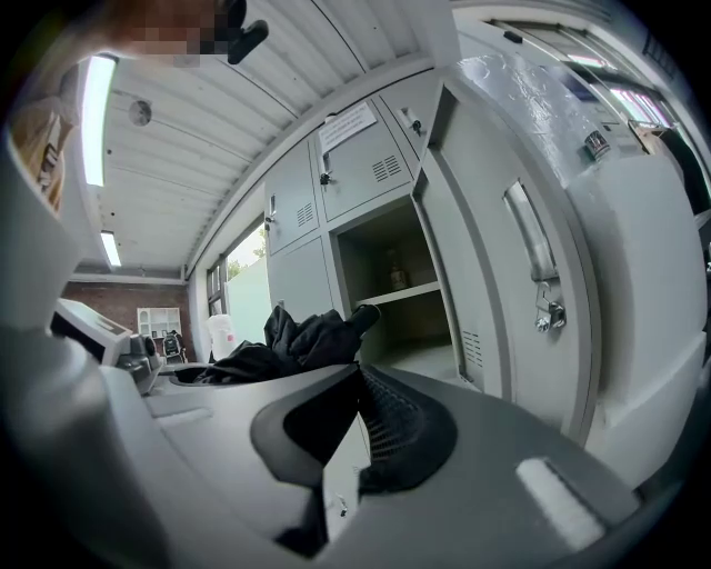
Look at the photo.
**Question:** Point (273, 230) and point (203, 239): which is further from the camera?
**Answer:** point (203, 239)

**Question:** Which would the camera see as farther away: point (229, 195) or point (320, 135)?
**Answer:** point (229, 195)

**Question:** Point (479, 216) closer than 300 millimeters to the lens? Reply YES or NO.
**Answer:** YES

